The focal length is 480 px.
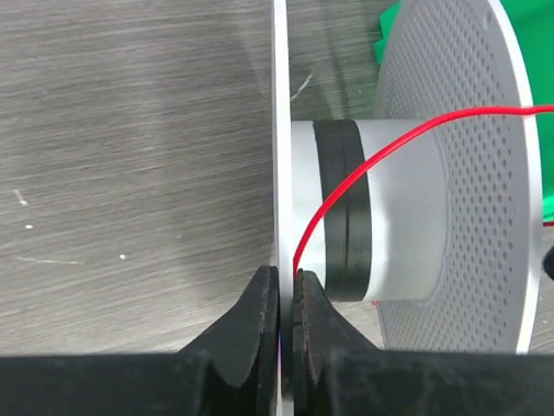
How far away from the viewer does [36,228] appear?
0.284 meters

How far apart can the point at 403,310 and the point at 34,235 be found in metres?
0.216

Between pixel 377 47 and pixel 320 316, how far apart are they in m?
0.265

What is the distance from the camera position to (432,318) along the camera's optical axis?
0.571 ft

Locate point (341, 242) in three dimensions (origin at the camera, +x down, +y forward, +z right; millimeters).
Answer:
(12, 170, 23)

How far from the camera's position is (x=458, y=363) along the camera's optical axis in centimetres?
3.2

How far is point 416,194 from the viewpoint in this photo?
0.172m

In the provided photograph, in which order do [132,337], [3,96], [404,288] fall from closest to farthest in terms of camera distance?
[404,288] → [3,96] → [132,337]

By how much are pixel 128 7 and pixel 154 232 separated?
0.448 feet

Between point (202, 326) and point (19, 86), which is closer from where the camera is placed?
point (19, 86)

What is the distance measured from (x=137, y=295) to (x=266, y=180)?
110mm

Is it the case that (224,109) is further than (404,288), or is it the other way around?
(224,109)

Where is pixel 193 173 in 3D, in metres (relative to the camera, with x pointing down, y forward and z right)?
(-0.022, 0.304, -0.053)

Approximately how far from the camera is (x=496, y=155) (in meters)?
0.133

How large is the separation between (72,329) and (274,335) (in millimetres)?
239

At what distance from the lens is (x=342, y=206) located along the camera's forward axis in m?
0.169

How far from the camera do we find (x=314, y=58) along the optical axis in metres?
0.319

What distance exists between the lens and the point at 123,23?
289mm

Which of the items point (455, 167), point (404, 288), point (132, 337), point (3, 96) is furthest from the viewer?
point (132, 337)

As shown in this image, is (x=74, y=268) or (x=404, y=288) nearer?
(x=404, y=288)

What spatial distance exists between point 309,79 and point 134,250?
0.523 feet

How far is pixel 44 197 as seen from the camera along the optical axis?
0.931 ft

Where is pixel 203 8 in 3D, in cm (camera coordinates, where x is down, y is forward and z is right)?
(-12.5, 30.0, -4.6)
